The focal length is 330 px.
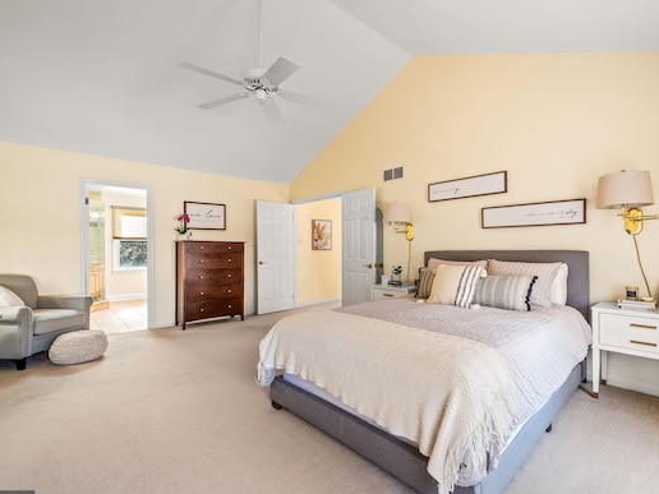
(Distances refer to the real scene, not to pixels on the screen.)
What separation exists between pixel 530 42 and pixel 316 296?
18.8 ft

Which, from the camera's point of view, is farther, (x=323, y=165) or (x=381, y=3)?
(x=323, y=165)

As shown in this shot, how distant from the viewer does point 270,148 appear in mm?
5668

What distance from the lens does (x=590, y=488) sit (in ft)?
5.29

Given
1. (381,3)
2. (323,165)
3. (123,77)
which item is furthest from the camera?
(323,165)

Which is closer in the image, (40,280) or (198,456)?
(198,456)

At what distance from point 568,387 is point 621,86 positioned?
8.66ft

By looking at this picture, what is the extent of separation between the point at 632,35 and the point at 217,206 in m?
5.70

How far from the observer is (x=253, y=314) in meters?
6.38

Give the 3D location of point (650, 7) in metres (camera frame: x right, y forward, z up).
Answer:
(2.20, 2.11, 1.64)

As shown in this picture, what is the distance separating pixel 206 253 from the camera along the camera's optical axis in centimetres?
542

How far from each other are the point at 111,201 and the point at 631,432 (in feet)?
31.3

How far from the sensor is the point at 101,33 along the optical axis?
3.32 meters

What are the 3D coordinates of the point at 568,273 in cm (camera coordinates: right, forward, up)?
(226, 296, -25)

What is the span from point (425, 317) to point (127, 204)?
823 cm

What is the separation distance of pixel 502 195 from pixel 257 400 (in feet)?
10.5

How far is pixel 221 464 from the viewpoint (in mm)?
1981

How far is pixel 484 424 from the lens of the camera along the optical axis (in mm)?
1352

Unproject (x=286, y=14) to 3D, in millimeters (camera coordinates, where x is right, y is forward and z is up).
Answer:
(-418, 3439, 2366)

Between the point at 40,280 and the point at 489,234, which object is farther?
the point at 40,280

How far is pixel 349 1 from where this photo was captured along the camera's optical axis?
3278 mm

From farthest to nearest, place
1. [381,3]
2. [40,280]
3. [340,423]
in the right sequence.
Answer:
[40,280] → [381,3] → [340,423]

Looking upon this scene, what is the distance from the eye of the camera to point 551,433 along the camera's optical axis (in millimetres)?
2121
